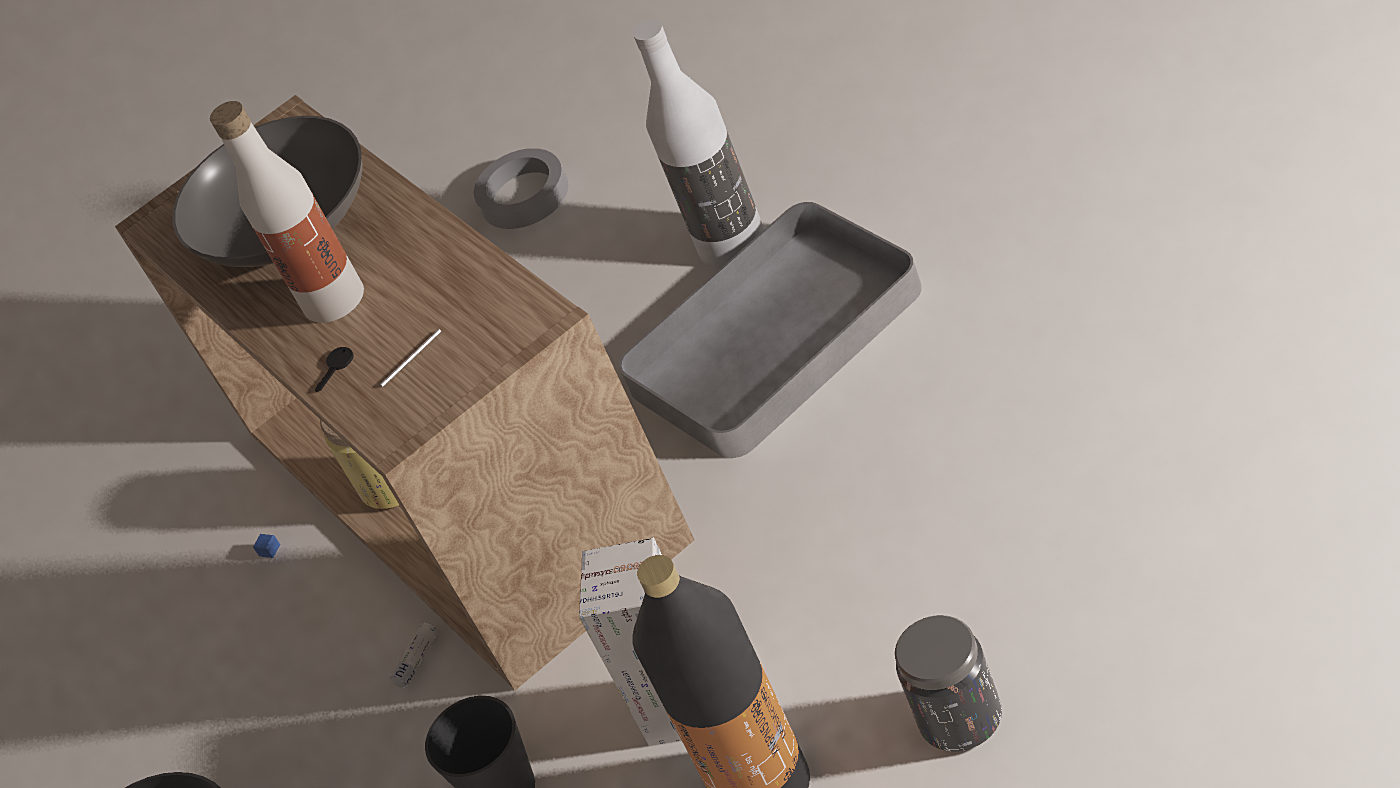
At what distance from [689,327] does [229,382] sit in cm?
48.8

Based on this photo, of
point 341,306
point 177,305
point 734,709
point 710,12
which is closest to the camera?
point 734,709

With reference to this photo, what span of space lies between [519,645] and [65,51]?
4.544ft

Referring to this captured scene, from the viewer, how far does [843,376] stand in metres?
2.382

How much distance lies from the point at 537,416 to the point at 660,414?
1.122ft

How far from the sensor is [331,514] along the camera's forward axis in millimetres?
2463

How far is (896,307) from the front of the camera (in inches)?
94.79

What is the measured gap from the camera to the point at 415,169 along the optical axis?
280.5 cm

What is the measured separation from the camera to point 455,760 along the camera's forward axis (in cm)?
214.4

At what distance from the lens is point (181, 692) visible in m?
2.358

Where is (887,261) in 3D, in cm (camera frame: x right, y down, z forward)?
(19.4, -13.7, 246.4)

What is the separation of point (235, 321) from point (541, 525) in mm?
344

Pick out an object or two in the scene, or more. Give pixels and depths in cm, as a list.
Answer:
- block [266, 545]: 243.5 cm

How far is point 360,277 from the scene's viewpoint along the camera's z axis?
219.3cm

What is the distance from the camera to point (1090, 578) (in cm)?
212.9

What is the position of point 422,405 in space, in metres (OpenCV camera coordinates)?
(-0.239, 0.010, 2.054)

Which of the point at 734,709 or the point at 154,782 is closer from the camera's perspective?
the point at 734,709

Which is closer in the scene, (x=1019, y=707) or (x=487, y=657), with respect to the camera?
(x=1019, y=707)
